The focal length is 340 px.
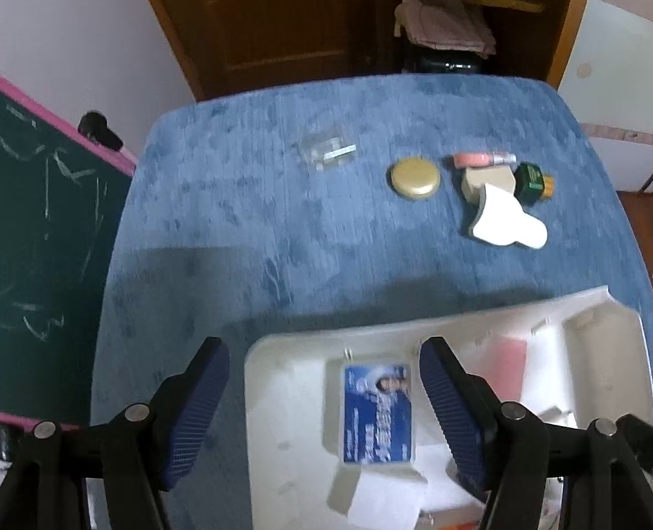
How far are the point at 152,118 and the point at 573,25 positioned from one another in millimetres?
1285

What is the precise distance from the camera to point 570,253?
0.962ft

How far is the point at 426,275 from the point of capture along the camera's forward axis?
307 millimetres

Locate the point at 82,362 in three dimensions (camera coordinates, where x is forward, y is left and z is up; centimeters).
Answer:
(41.1, 36.9, -15.2)

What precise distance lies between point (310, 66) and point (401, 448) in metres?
1.378

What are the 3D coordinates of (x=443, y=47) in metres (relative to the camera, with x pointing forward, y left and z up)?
(0.779, -0.328, 0.602)

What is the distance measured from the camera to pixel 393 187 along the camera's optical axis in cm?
35.0

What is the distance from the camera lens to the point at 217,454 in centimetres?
26.2

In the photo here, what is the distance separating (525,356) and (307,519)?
227 mm

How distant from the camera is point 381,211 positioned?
340mm

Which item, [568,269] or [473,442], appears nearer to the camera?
[473,442]

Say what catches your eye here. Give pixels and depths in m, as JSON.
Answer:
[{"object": "blue photo card", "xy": [379, 411], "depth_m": 0.234}]

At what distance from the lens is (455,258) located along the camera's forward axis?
310 millimetres

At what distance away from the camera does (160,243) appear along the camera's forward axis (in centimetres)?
35.9

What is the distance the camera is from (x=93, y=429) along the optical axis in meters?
0.067

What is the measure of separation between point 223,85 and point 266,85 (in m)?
0.191

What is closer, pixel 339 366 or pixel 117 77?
pixel 339 366

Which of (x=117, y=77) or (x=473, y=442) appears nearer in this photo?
(x=473, y=442)
